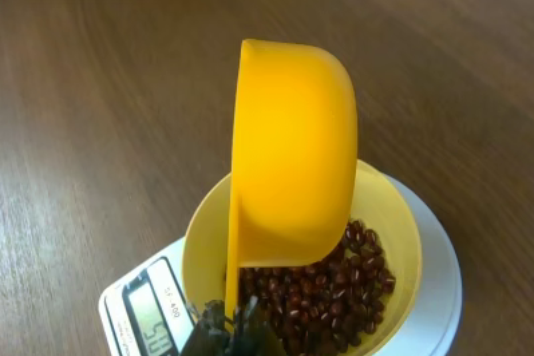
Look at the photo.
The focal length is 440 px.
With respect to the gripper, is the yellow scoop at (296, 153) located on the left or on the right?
right
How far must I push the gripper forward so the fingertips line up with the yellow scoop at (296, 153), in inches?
0.7 inches
